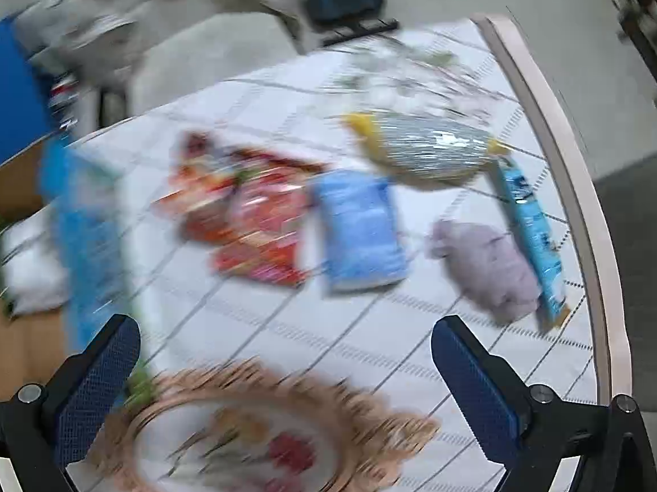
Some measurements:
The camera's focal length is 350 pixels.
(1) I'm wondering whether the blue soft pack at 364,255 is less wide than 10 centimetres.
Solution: Yes.
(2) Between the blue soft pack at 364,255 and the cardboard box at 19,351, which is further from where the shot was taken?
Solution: The cardboard box.
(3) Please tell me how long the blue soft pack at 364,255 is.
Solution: 9.6 centimetres.
